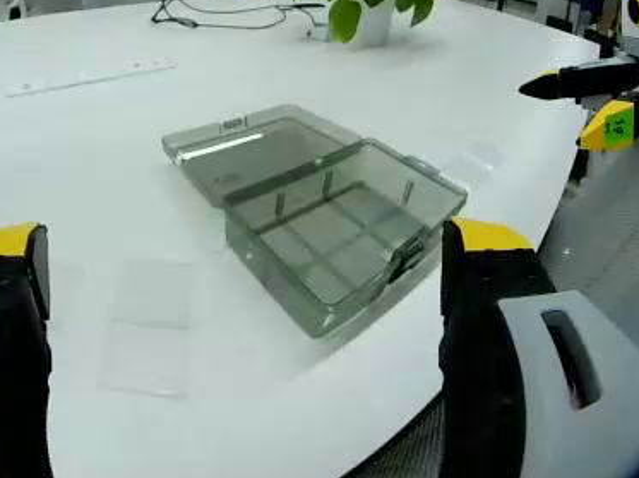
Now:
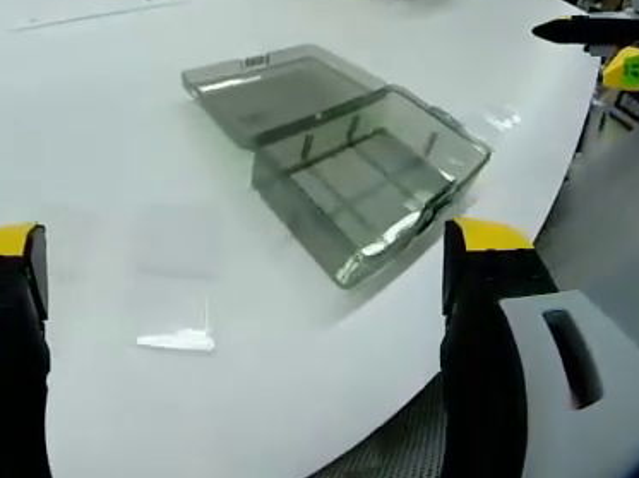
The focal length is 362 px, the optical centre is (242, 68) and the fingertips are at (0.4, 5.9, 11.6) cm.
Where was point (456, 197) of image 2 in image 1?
[428, 244]
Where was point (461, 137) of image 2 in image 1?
[437, 184]
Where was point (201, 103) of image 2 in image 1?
[179, 166]
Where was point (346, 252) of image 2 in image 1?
[315, 306]
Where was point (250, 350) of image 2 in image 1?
[226, 393]
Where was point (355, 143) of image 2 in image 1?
[332, 197]
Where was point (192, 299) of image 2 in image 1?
[170, 347]
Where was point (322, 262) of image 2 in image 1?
[294, 315]
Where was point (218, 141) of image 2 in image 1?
[194, 202]
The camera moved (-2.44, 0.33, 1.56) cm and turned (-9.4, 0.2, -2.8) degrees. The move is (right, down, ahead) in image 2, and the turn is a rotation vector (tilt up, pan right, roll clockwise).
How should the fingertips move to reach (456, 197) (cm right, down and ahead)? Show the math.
In image 1: (428, 244)
Lens distortion: too large to triangulate
Depth by eye: about 22.2 cm
Right of the camera: about 15.9 cm
Down from the camera: about 9.6 cm
Offset = (right, down, depth) - fingertips = (15.9, 9.6, 22.2) - (0.4, 5.9, 11.6) = (15.5, 3.7, 10.6) cm
Would the fingertips close on that exact spot? no
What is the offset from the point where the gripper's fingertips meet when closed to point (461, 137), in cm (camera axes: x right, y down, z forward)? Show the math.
In image 1: (437, 184)
Lens distortion: too large to triangulate
Depth by eye: about 25.4 cm
Right of the camera: about 18.0 cm
Down from the camera: about 5.7 cm
Offset = (right, down, depth) - fingertips = (18.0, 5.7, 25.4) - (0.4, 5.9, 11.6) = (17.6, -0.2, 13.8) cm
Would the fingertips close on that exact spot? no
